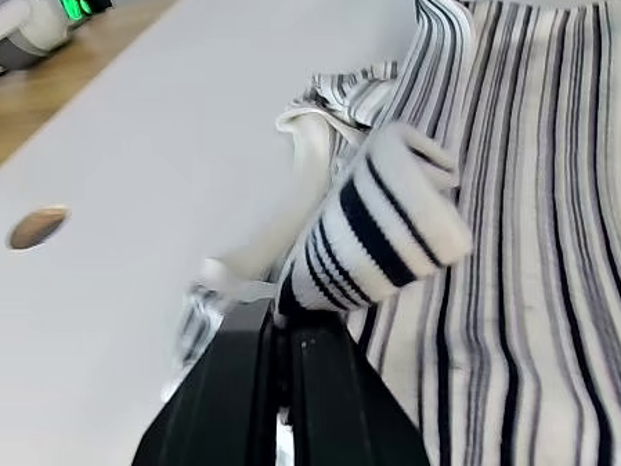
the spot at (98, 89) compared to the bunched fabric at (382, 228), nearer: The bunched fabric at (382, 228).
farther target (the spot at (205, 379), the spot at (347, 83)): The spot at (347, 83).
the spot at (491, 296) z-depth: 16 cm.
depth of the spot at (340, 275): 7 cm.
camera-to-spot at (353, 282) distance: 7 cm.
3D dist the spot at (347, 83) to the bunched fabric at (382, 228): 23 cm.
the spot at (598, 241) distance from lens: 17 cm.
